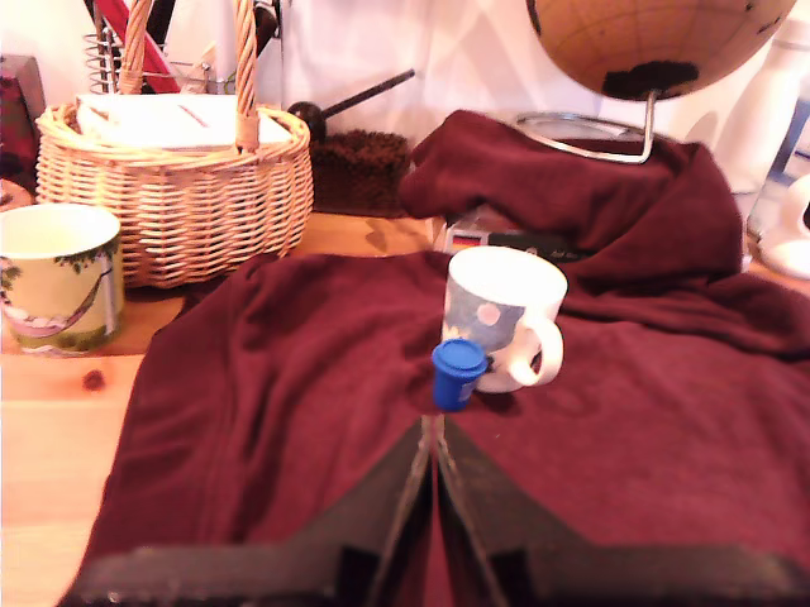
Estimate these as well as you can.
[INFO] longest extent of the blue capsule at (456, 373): 4.8 centimeters
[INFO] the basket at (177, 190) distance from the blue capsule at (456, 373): 23.8 centimeters
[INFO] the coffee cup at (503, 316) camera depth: 37.5 centimeters
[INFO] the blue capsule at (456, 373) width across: 3.2 centimeters
